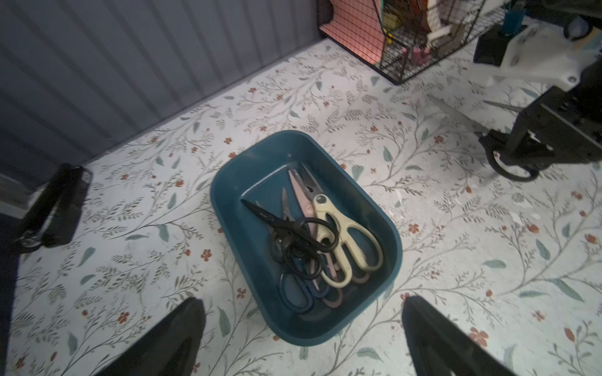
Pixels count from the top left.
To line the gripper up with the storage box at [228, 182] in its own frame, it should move 109 mm to the left and 50 mm down.
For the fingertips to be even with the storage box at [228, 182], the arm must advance 224 mm.
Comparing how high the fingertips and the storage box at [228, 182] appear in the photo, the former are lower.
